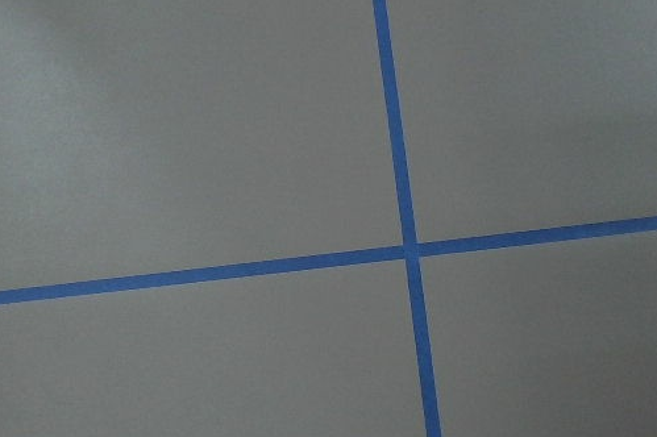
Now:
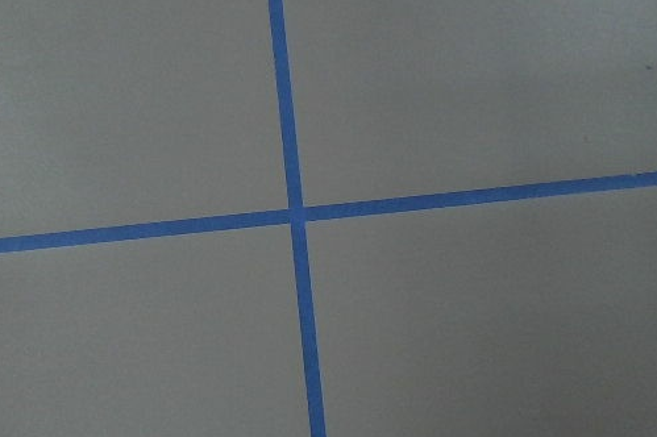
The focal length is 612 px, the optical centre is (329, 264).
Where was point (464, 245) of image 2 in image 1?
[575, 278]
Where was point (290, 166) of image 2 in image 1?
[403, 205]
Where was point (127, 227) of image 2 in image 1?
[252, 264]
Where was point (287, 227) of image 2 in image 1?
[402, 262]
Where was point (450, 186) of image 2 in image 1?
[560, 221]
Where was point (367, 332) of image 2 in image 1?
[483, 363]
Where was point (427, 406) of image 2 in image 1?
[544, 436]
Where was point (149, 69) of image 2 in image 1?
[270, 117]
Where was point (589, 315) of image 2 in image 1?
out of view
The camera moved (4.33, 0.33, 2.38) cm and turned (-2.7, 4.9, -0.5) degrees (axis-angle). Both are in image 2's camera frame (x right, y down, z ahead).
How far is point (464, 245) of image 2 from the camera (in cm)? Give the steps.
Same point in image 1: (575, 278)
Lens distortion: small
Corrected for the turn = (575, 278) rotated by (2.7, -4.9, 0.5) degrees = (516, 251)
Parallax in x = 516 - 464 = 52 px
Pixels from centre = 516 - 329 = 187 px
Depth = (focal length * move right - pixels from centre * move ahead) / parallax = (612 * 4.33 - 187 * 2.38) / 52 = (2649.96 - 445.06) / 52 = 2204.9 / 52 = 42.4 cm
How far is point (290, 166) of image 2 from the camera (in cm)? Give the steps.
Same point in image 1: (403, 205)
Lens distortion: small
Corrected for the turn = (403, 205) rotated by (2.7, -4.9, 0.5) degrees = (351, 177)
Parallax in x = 351 - 290 = 61 px
Pixels from centre = 351 - 329 = 22 px
Depth = (focal length * move right - pixels from centre * move ahead) / parallax = (612 * 4.33 - 22 * 2.38) / 61 = (2649.96 - 52.36) / 61 = 2597.6 / 61 = 42.6 cm
